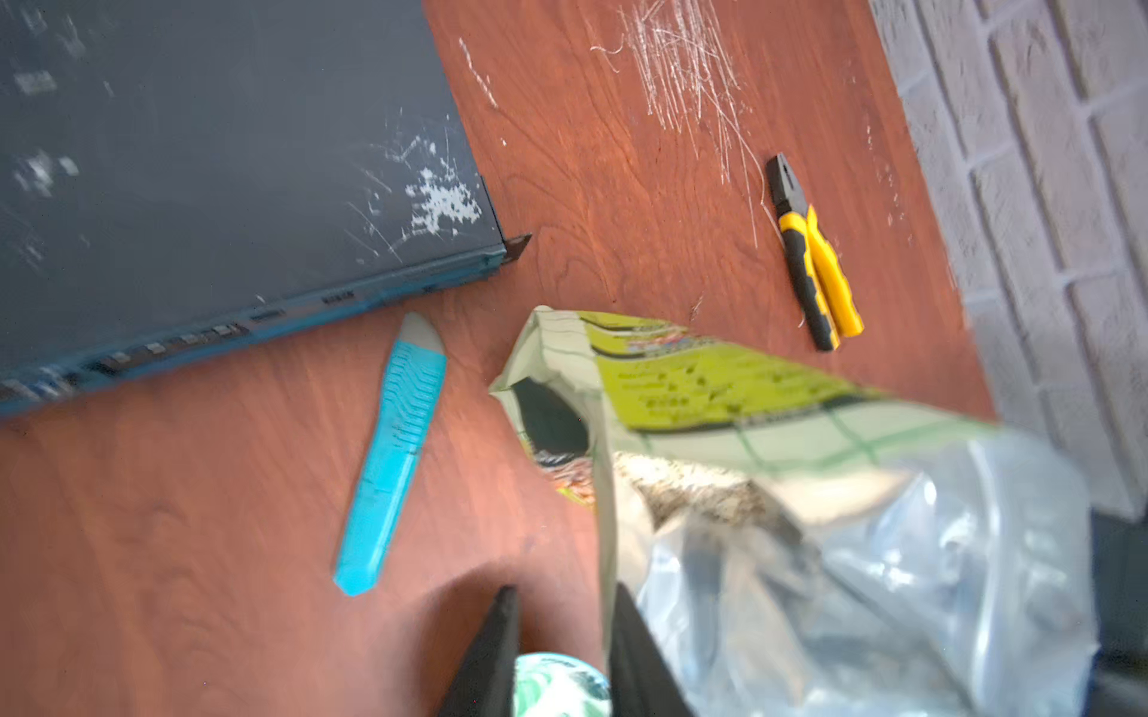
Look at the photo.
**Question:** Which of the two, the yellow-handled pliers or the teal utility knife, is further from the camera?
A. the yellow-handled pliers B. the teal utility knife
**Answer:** A. the yellow-handled pliers

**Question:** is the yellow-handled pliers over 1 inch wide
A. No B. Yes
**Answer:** B. Yes

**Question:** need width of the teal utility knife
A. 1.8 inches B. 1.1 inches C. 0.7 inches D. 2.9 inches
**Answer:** B. 1.1 inches

